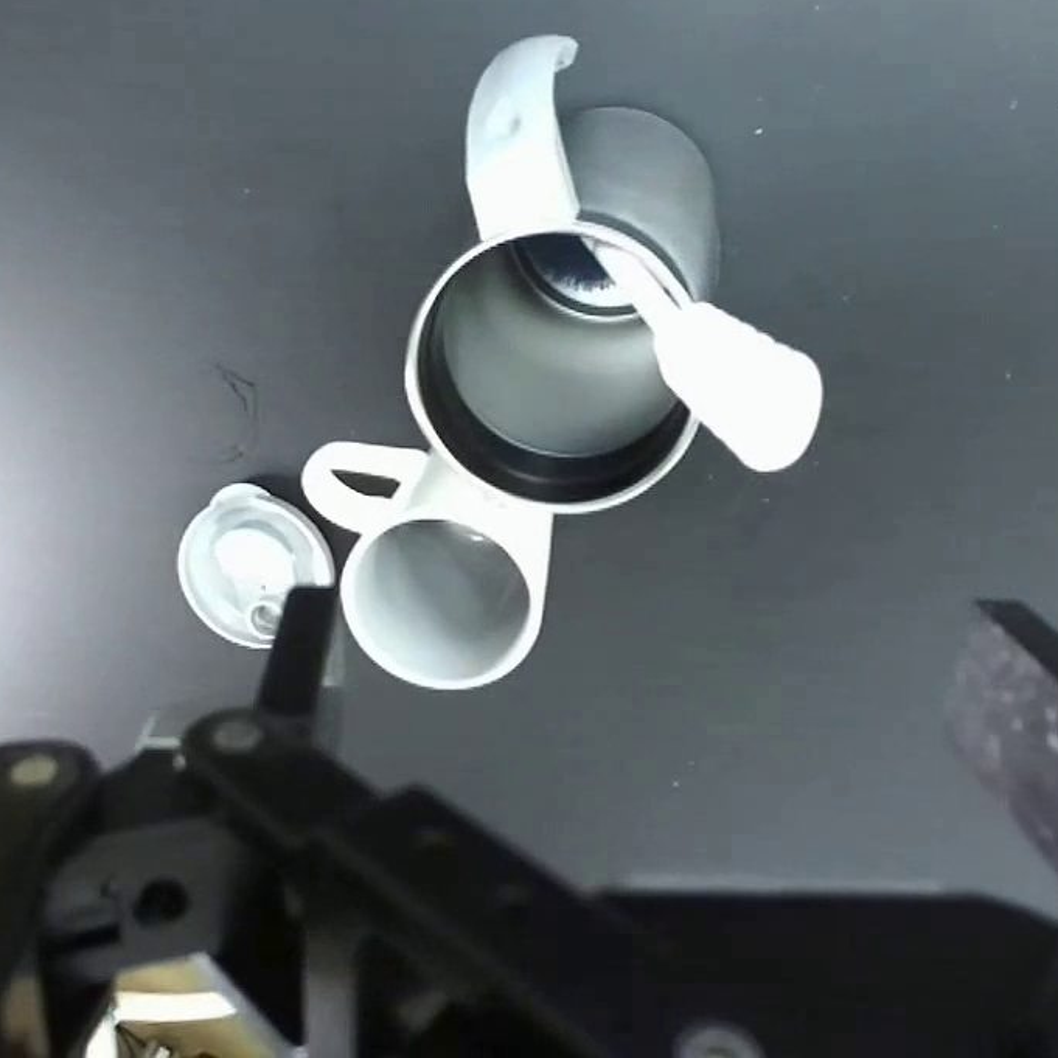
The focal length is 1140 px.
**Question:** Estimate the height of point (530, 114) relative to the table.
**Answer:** 20.4 cm.

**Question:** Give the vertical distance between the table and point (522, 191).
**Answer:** 21.9 cm.

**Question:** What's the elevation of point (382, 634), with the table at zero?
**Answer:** 12.3 cm.

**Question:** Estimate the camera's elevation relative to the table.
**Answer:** 53.2 cm.

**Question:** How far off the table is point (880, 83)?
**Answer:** 0.0 cm.

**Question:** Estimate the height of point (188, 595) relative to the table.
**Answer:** 1.7 cm.

